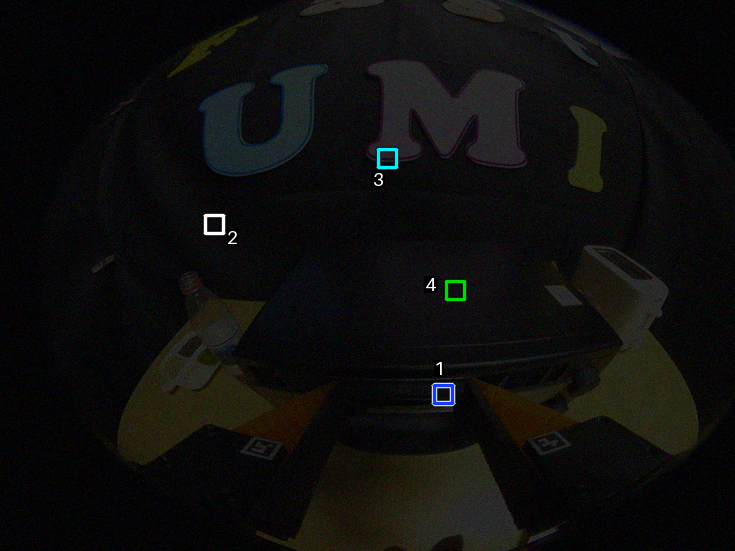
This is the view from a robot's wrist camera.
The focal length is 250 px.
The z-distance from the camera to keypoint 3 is 456 millimeters.
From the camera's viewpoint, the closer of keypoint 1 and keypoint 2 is keypoint 1.
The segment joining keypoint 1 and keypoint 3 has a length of 481 millimeters.
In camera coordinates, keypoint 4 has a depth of 212 millimeters.
